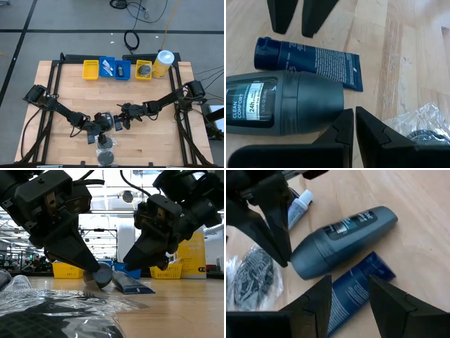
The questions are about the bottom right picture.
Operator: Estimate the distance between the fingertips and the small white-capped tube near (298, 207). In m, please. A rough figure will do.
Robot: Around 0.16 m.
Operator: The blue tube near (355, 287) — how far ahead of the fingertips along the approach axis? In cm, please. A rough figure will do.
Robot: Around 1 cm.
